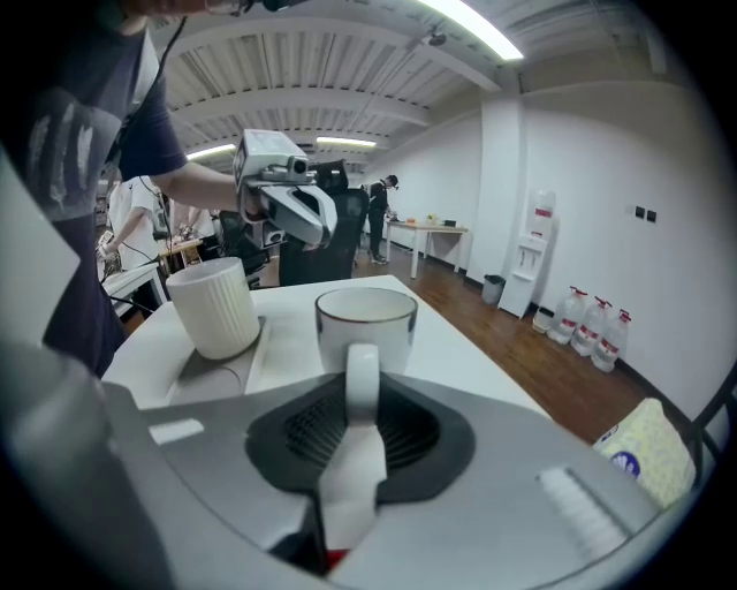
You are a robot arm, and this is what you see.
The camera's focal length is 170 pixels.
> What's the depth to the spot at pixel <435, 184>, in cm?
234.6 cm
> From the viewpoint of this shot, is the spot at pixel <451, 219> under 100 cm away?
no
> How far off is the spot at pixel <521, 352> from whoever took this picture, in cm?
101.2 cm
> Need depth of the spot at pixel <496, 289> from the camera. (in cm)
152.0 cm
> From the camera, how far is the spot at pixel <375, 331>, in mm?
110 mm
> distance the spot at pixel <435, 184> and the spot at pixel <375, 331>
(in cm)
302.4 cm
